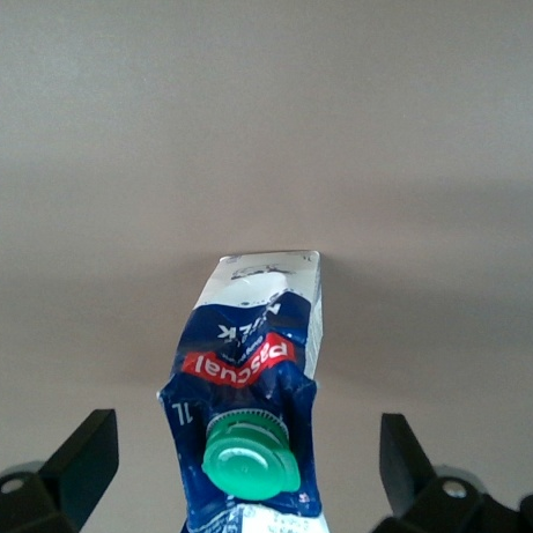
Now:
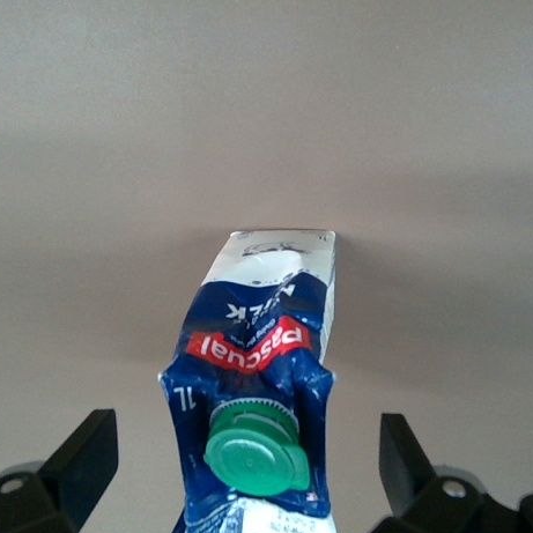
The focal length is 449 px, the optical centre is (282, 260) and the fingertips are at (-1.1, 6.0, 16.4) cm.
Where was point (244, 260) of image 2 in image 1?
[233, 283]
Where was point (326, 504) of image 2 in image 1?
[317, 504]
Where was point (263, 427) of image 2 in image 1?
[255, 434]
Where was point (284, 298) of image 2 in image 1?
[271, 317]
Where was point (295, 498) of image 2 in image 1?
[289, 501]
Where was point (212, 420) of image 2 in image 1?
[208, 432]
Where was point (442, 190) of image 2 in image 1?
[425, 206]
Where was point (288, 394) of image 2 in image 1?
[277, 404]
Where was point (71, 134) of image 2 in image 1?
[64, 169]
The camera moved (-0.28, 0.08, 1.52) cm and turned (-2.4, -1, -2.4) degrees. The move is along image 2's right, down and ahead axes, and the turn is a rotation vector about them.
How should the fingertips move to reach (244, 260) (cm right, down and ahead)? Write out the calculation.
In image 1: (233, 283)
Lens distortion: small
Corrected for the turn = (233, 283) rotated by (2.4, 1, 2.4) degrees = (240, 262)
Disparity in x = 240 - 244 = -4 px, too small to triangulate
Depth: about 23.9 cm
Right of the camera = (x - centre x) * depth / focal length = (244 - 282) * 23.9 / 449 = -2.0 cm
Down from the camera = (y - centre y) * depth / focal length = (260 - 260) * 23.9 / 449 = 0.0 cm
From the fingertips = (right, down, depth) - fingertips = (-2.0, 0.0, 23.9) - (-1.1, 6.0, 16.4) = (-0.9, -6.0, 7.5) cm
Would closing now pinch that exact spot? no
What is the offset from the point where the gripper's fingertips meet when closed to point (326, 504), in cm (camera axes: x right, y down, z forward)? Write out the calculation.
In image 1: (317, 504)
Lens distortion: small
Corrected for the turn = (317, 504) rotated by (2.4, 1, 2.4) degrees = (314, 482)
Disparity in y = 482 - 504 = -22 px
Pixels from centre = 482 - 260 = 222 px
Depth = (focal length * move down - pixels from centre * move ahead) / disparity = (449 * 0.08 - 222 * 1.52) / (-22) = (35.92 - 337.44) / (-22) = -301.52 / (-22) = 13.7 cm
Right of the camera = (x - centre x) * depth / focal length = (326 - 282) * 13.7 / 449 = 1.3 cm
Down from the camera = (y - centre y) * depth / focal length = (504 - 260) * 13.7 / 449 = 7.4 cm
From the fingertips = (right, down, depth) - fingertips = (1.3, 7.4, 13.7) - (-1.1, 6.0, 16.4) = (2.4, 1.4, -2.7) cm
Would closing now pinch that exact spot? maybe
